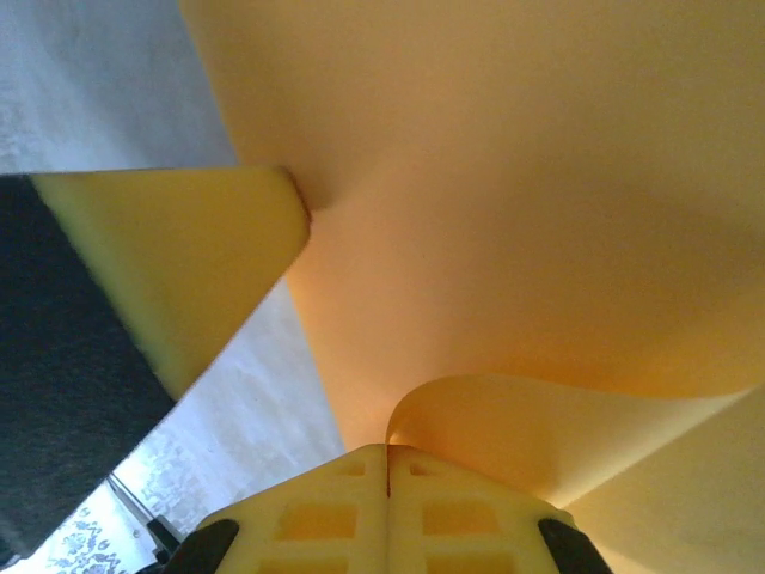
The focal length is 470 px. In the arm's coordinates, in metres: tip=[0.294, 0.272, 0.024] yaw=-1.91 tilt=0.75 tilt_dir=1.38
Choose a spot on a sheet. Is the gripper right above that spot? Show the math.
Sheet: pixel (538, 179)
Spot straight below the gripper: (421, 436)
Offset right in the picture ≈ 0.014 m
Offset up in the picture ≈ 0.059 m
Picture right, in the arm's axes = (cos(yaw), sin(yaw)) = (cos(-1.91), sin(-1.91)) = (-0.333, -0.943)
Picture up, in the arm's axes = (-sin(yaw), cos(yaw)) = (0.943, -0.333)
Move = offset right × picture right + offset up × picture up = 0.014 × (-0.333, -0.943) + 0.059 × (0.943, -0.333) = (0.051, -0.033) m
Goal = tip + move = (0.294, 0.272) + (0.051, -0.033) = (0.345, 0.239) m
Distance to move = √(0.051² + (-0.033)²) = 0.061 m
Lined up (within 0.02 m)? 0.061 ≥ 0.02, so no
